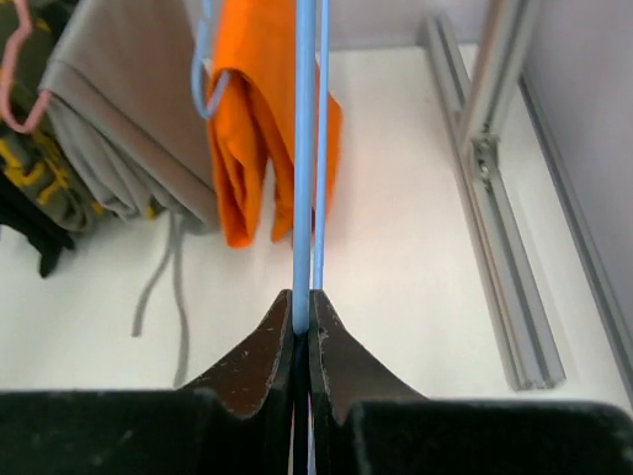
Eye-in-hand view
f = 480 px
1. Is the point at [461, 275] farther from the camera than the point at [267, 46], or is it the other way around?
The point at [461, 275]
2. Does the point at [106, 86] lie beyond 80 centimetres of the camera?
Nope
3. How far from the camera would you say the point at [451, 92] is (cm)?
68.8 centimetres
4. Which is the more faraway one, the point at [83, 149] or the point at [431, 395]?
The point at [431, 395]
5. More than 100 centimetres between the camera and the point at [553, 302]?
Nope
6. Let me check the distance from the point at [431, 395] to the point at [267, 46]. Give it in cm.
36.4 centimetres
